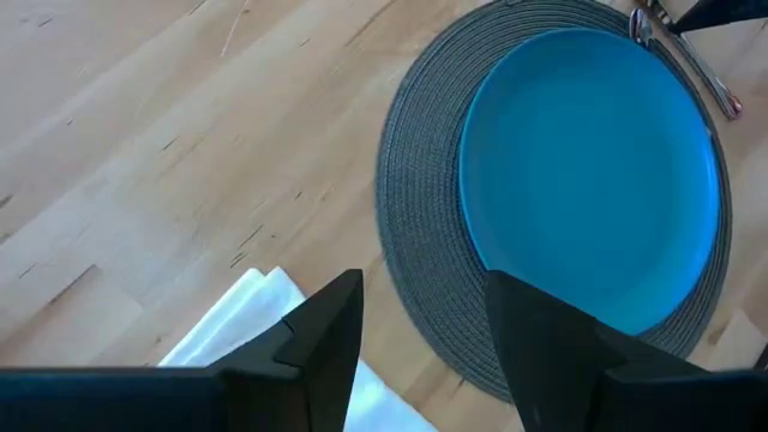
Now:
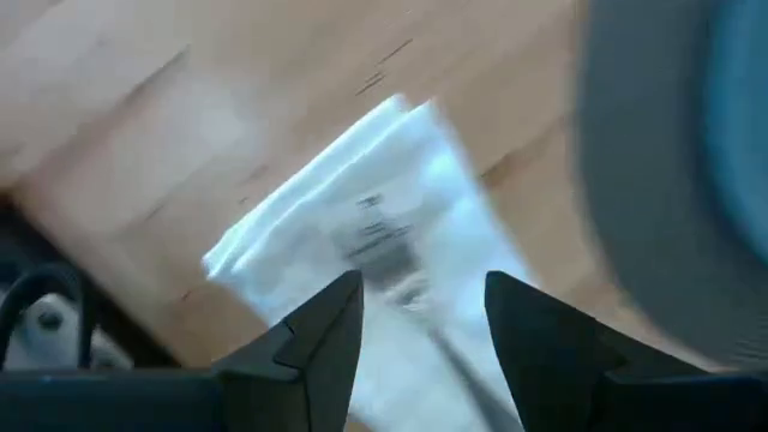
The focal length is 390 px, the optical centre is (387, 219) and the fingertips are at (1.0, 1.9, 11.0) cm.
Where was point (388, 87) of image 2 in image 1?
[250, 260]
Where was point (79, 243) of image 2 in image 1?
out of view
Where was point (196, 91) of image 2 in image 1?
[105, 295]
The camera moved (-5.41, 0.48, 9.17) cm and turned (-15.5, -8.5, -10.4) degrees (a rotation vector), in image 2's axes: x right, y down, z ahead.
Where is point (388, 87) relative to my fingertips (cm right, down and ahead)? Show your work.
In image 1: (250, 260)
Lens distortion: small
With the camera's turn undone = (250, 260) rotated by (15.5, 8.5, 10.4) degrees = (315, 135)
Parallax in x = 315 − 388 = -73 px
Pixels from centre = 315 − 387 = -72 px
Depth = (focal length × move right − pixels from centre × move ahead) ÷ parallax = (390 × (-5.41) − (-72) × 9.17) ÷ (-73) = (-2109.9 − (-660.24)) ÷ (-73) = -1449.66 ÷ (-73) = 19.9 cm
Right of the camera = (x − centre x) × depth ÷ focal length = (388 − 387) × 19.9 ÷ 390 = 0.1 cm
Down from the camera = (y − centre y) × depth ÷ focal length = (87 − 219) × 19.9 ÷ 390 = -6.7 cm
From the fingertips = (right, down, depth) − fingertips = (0.1, -6.7, 19.9) − (1.0, 1.9, 11.0) = (-0.9, -8.6, 8.9) cm
Between the fingers? no
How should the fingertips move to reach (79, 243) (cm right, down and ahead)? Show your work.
In image 1: out of view, so can't triangulate
Depth by eye ≈ 19.7 cm
Right of the camera ≈ -15.8 cm
Down from the camera ≈ 1.2 cm
From the fingertips = (right, down, depth) − fingertips = (-15.8, 1.2, 19.7) − (1.0, 1.9, 11.0) = (-16.8, -0.7, 8.7) cm
Between the fingers? no
